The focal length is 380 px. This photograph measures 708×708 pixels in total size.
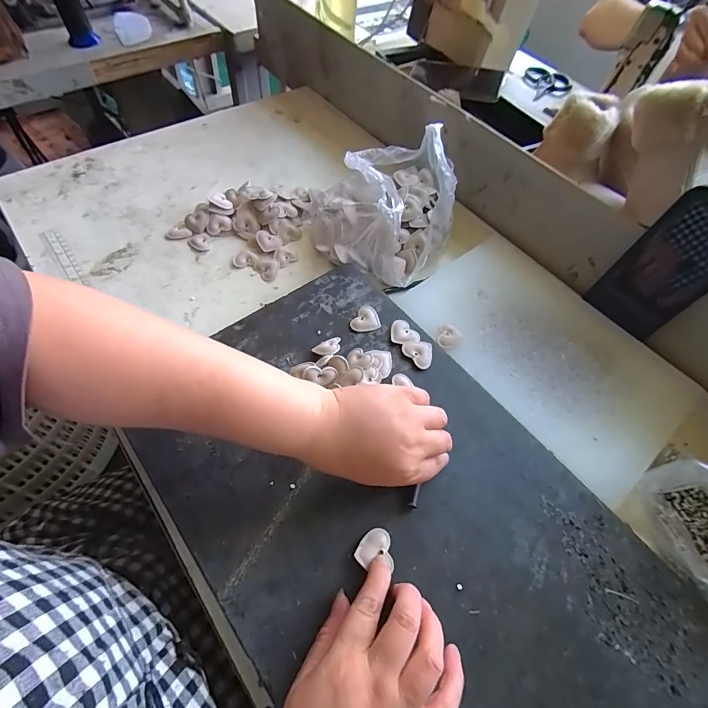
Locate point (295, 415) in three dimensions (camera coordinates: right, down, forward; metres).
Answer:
(-0.041, 0.043, 0.267)

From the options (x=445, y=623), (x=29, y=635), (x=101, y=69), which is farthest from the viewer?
(x=101, y=69)

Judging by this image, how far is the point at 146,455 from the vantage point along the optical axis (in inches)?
13.06

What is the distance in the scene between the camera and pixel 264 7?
0.701 meters

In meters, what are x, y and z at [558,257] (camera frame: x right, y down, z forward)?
(0.270, -0.128, 0.501)

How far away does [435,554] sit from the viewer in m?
0.310

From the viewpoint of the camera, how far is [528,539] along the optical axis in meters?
0.319

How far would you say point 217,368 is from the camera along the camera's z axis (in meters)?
0.248

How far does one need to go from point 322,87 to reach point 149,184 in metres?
0.361

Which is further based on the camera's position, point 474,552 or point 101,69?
point 101,69

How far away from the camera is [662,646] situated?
288 mm

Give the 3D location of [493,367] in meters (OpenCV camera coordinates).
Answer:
(0.149, 0.014, 0.406)

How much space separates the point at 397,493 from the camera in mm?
330

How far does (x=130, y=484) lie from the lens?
0.451 meters

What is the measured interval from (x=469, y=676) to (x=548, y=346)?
0.315 metres

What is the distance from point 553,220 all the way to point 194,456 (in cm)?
49.8

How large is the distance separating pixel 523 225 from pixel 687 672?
473 mm

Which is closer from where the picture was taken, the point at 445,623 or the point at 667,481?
the point at 445,623

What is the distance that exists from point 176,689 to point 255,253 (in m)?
0.425

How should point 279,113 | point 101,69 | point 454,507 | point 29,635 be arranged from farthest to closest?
point 101,69, point 279,113, point 454,507, point 29,635

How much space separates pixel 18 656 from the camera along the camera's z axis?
0.151 metres

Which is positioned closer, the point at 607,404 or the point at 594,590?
the point at 594,590

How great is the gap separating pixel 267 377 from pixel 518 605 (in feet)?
0.858
